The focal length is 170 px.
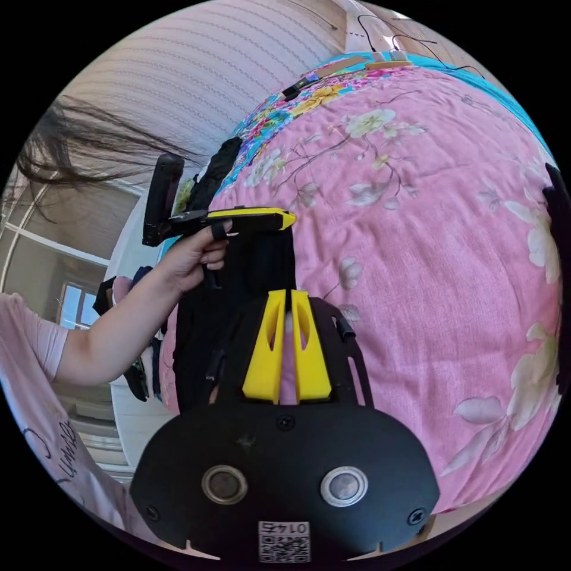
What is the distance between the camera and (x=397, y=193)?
0.509 ft

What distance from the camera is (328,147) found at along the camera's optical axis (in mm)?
238

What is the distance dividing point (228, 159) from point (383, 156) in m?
0.786

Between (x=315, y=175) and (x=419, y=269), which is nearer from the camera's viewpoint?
(x=419, y=269)

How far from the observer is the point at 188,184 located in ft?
3.302

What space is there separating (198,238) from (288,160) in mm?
265

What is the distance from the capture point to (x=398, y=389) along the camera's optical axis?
11.4 cm

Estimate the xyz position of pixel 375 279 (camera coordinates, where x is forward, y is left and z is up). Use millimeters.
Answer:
(153, -88, 13)

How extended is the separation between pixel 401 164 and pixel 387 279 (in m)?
0.166

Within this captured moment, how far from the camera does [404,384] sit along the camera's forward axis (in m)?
0.112

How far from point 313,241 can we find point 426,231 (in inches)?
5.66

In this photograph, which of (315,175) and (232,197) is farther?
(232,197)

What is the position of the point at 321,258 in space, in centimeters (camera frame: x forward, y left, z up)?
(20.9, -4.4, 4.3)

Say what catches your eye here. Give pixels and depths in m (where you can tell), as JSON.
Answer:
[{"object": "black shirt", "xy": [250, 280]}, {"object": "pink flowered quilt", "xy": [428, 238], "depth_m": 0.125}]

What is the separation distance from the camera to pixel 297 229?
0.811ft

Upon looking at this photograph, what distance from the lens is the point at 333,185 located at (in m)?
0.216

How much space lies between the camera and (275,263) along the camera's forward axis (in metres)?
0.255

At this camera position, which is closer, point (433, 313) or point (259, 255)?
point (433, 313)
